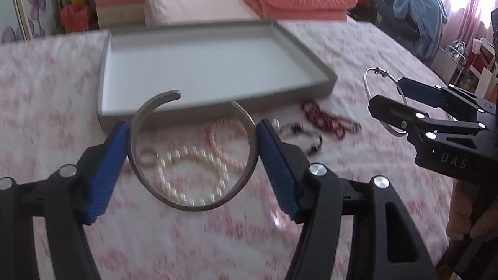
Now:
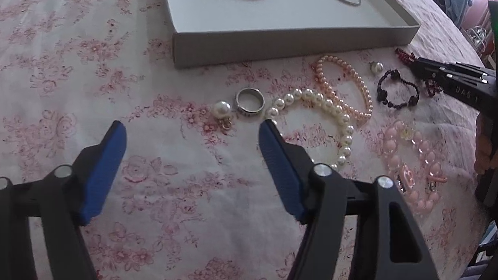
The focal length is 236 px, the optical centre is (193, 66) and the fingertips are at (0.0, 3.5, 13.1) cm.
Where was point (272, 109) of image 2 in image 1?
[162, 163]
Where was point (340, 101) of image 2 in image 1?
[223, 156]
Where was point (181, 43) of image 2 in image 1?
[104, 121]
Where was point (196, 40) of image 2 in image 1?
[114, 118]
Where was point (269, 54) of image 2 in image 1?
[174, 123]
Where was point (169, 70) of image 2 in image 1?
[101, 136]
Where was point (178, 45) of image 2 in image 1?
[103, 122]
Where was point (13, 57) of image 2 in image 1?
[4, 119]
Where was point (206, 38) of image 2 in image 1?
[118, 116]
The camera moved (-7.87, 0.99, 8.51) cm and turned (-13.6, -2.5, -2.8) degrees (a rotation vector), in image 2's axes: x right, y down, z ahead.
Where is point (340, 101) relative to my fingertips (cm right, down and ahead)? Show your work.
In image 1: (223, 156)
Lens distortion: too large to triangulate
Depth: about 15.9 cm
Right of the camera: about 11.6 cm
Down from the camera: about 2.8 cm
Offset = (right, down, depth) - fingertips = (11.6, 2.8, 15.9) - (0.0, 3.5, 13.1) = (11.6, -0.7, 2.8) cm
Between the fingers? no
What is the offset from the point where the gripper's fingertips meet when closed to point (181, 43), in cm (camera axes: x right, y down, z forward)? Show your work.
In image 1: (104, 121)
Lens distortion: too large to triangulate
Depth: about 15.8 cm
Right of the camera = (x - centre x) * depth / focal length = (181 - 193) * 15.8 / 236 = -0.8 cm
Down from the camera = (y - centre y) * depth / focal length = (43 - 66) * 15.8 / 236 = -1.5 cm
Offset = (right, down, depth) - fingertips = (-0.8, -1.5, 15.8) - (0.0, 3.5, 13.1) = (-0.8, -5.0, 2.7) cm
Between the fingers? no
